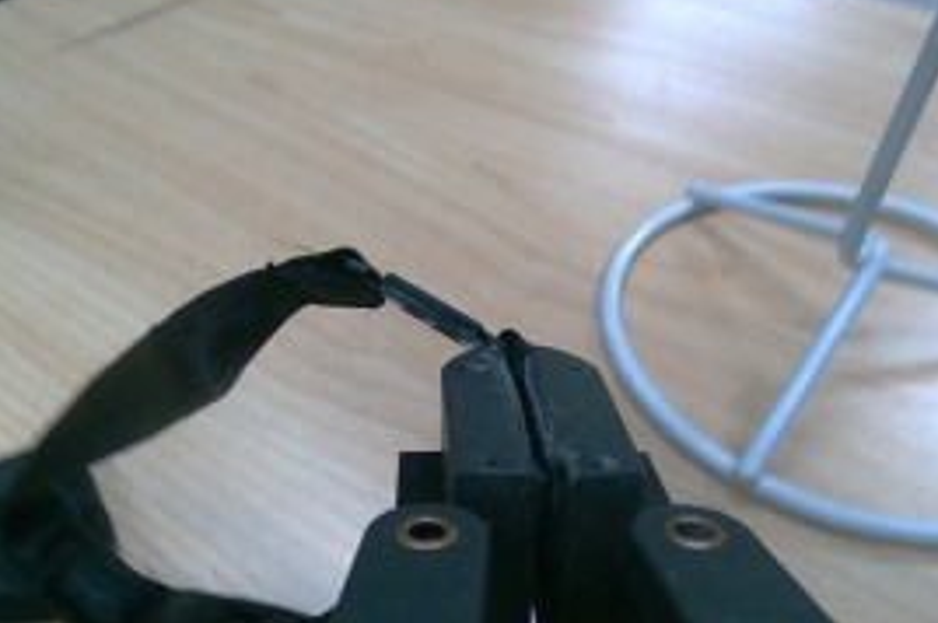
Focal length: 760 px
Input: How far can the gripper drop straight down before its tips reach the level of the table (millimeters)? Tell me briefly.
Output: I'd estimate 64mm.
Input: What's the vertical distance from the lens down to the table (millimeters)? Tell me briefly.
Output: The camera is at 151mm.
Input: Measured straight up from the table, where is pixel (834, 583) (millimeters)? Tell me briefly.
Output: Its height is 0mm.
